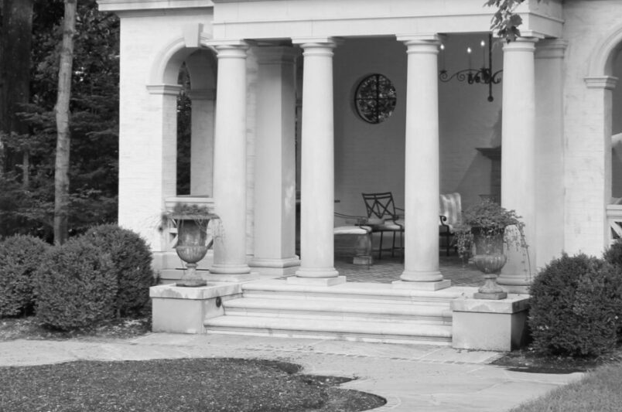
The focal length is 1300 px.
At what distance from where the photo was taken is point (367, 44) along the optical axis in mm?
21605

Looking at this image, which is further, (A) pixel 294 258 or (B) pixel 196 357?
(A) pixel 294 258

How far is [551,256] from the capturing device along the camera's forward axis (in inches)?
637

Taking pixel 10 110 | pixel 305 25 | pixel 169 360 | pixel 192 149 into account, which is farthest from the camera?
pixel 10 110

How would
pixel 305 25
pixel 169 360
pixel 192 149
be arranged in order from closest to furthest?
pixel 169 360 < pixel 305 25 < pixel 192 149

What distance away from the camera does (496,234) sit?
1483 centimetres

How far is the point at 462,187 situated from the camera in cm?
2141

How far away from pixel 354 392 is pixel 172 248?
728cm

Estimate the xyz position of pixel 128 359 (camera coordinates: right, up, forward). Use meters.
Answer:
(-1.94, -1.63, 14.21)

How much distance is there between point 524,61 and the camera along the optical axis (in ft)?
50.4

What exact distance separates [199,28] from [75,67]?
36.0 ft

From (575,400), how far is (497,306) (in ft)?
12.4

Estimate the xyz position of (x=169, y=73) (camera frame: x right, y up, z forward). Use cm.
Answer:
(-201, 189, 1868)

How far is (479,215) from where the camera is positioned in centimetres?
1495

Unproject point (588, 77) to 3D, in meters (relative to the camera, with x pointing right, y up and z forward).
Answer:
(3.45, 1.59, 15.96)

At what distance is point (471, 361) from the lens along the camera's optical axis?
45.9 feet

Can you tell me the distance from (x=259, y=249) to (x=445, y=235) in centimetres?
418

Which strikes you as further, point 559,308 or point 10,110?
point 10,110

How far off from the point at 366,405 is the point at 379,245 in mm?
10436

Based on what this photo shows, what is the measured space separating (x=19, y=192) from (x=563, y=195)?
10232 millimetres

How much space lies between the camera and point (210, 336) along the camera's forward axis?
53.1 feet

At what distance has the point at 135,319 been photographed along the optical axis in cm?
1719

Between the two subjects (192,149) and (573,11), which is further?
(192,149)
